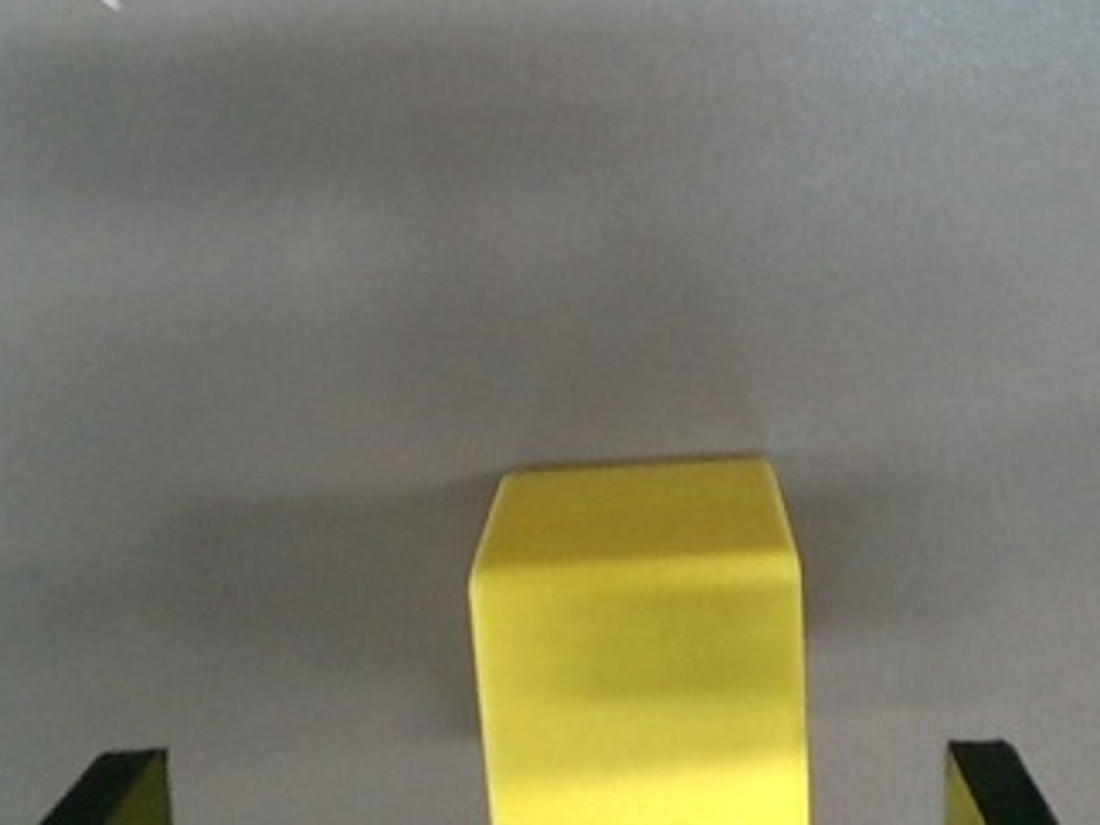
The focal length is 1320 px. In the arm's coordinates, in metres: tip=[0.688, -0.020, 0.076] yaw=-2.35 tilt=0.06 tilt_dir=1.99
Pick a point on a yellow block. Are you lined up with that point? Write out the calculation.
Yellow block: pixel (639, 660)
Going straight down, the gripper lands at: (577, 648)
Offset right in the picture ≈ 0.009 m
Offset up in the picture ≈ -0.002 m
Picture right, in the arm's axes = (cos(yaw), sin(yaw)) = (cos(-2.35), sin(-2.35)) = (-0.703, -0.711)
Picture up, in the arm's axes = (-sin(yaw), cos(yaw)) = (0.711, -0.703)
Move = offset right × picture right + offset up × picture up = 0.009 × (-0.703, -0.711) + (-0.002) × (0.711, -0.703) = (-0.008, -0.005) m
Goal = tip + move = (0.688, -0.020) + (-0.008, -0.005) = (0.680, -0.025) m
Distance to move = √((-0.008)² + (-0.005)²) = 0.009 m
Lined up (within 0.02 m)? 0.009 < 0.02, so yes
